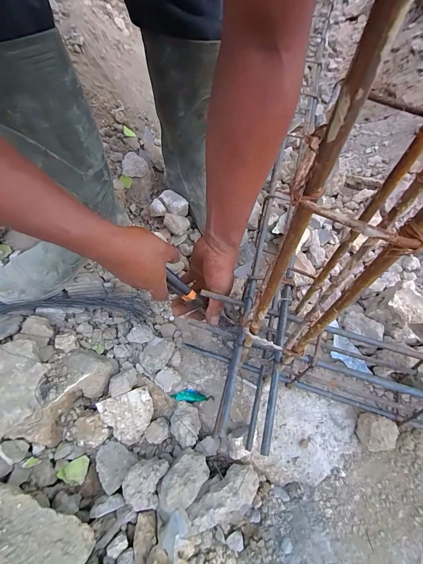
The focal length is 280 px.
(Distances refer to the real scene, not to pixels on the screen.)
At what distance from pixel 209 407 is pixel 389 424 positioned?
0.912 ft

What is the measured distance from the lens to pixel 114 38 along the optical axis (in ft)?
2.347

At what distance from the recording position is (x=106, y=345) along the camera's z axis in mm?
511

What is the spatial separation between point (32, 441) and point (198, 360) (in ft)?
0.901

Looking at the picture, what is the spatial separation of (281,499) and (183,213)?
57.3 cm

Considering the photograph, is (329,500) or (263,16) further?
(329,500)

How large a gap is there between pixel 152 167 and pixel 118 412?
21.10 inches

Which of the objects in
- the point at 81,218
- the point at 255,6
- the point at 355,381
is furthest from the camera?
the point at 355,381

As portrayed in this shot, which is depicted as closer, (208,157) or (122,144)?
(208,157)

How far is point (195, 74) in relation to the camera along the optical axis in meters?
0.433

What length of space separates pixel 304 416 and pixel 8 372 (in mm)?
450

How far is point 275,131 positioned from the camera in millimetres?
305

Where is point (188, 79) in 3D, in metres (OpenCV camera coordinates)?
(-0.036, -0.319, 0.442)

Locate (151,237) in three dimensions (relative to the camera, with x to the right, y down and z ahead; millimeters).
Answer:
(-77, -58, 362)

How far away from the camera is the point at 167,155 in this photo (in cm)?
59.3

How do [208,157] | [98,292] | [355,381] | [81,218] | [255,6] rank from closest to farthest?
1. [255,6]
2. [81,218]
3. [208,157]
4. [355,381]
5. [98,292]

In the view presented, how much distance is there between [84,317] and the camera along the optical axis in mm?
502

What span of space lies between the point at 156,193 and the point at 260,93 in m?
0.444

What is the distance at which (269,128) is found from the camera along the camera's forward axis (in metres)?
0.301

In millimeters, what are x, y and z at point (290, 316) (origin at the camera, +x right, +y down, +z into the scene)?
(111, 49, 394)

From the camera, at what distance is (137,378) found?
49.5 cm

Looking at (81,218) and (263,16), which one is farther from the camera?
(81,218)

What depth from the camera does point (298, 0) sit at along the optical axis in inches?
8.95
